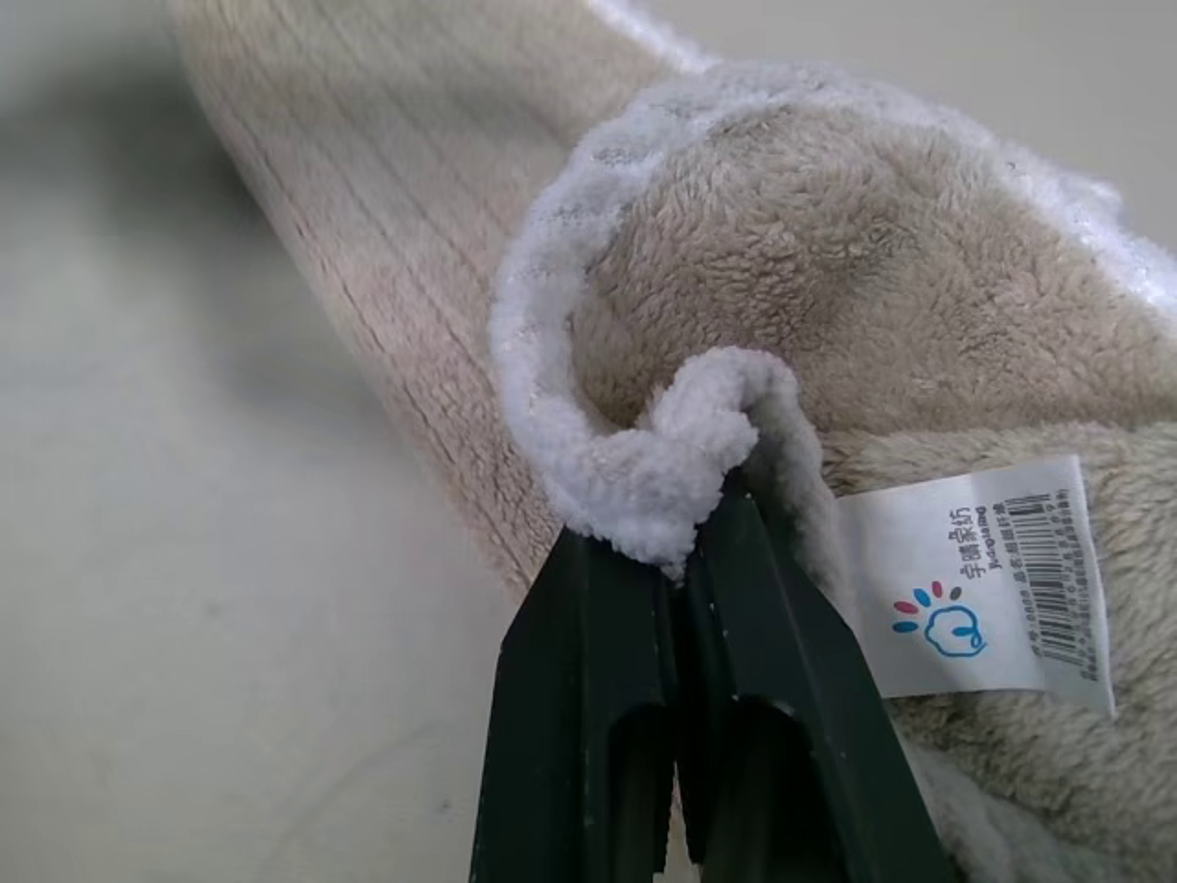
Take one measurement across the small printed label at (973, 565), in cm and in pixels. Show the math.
Real span ≈ 2.6 cm
Endpoints: (960, 475), (992, 690)
Span in the image = √((992 − 960)² + (690 − 475)²) = 217 px
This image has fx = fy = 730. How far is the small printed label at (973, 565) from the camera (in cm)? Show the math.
Distance = focal length × real span ÷ span in the image = 730 × 2.6 ÷ 217 = 8.7 cm
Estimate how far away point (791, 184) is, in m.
0.095
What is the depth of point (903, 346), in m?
0.102
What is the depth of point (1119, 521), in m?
0.090
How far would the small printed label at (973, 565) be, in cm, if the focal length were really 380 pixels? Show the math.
Distance = focal length × real span ÷ span in the image = 380 × 2.6 ÷ 217 = 4.6 cm
